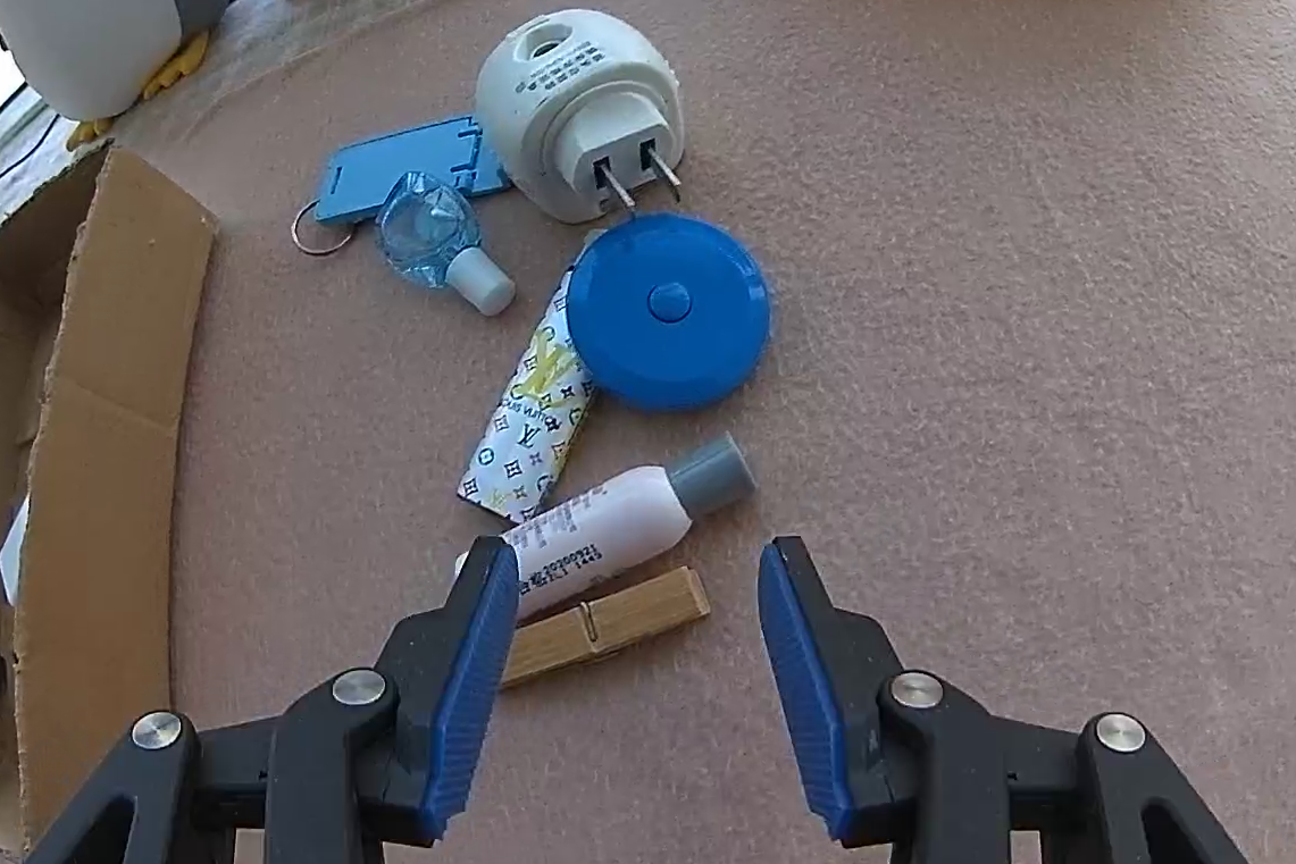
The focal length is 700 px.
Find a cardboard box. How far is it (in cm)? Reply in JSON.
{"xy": [55, 402], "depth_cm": 15.7}
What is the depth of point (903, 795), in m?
0.06
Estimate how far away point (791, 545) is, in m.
0.11
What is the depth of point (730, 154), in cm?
19.6
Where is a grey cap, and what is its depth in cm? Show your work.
Position in the image: (711, 479)
Opposite edges: (676, 494), (744, 460)
Apparent size = sqrt((744 - 676)^2 + (494 - 460)^2) = 76 px
Actual size: about 1.6 cm
Distance from the camera = focal length * actual size / apparent size = 700 * 1.6 / 76 = 14.7 cm
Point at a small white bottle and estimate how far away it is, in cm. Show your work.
Position in the image: (642, 510)
Opposite edges: (602, 482), (642, 561)
Apparent size = sqrt((642 - 602)^2 + (561 - 482)^2) = 89 px
Actual size: about 1.9 cm
Distance from the camera = focal length * actual size / apparent size = 700 * 1.9 / 89 = 14.9 cm
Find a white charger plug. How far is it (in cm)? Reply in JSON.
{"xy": [578, 106], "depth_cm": 15.7}
